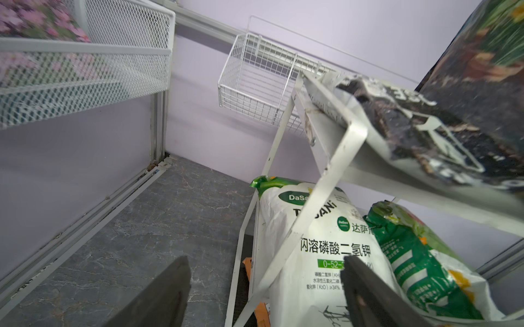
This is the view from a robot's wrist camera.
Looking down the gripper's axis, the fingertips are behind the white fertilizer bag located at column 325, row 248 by 0.09 m.
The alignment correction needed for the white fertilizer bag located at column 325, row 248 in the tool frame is 0.07 m to the right and 0.10 m down.
